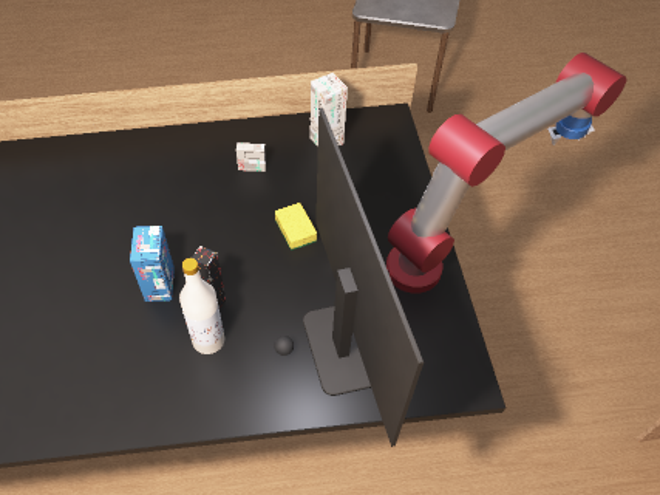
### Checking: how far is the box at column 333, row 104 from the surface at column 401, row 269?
0.5 m.

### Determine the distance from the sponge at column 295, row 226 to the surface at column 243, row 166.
0.3 m.

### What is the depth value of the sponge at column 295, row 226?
1.6 m.

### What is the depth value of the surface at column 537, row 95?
1.4 m.

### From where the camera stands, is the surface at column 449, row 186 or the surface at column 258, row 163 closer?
The surface at column 449, row 186.

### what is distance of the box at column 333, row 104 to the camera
1.7 m.

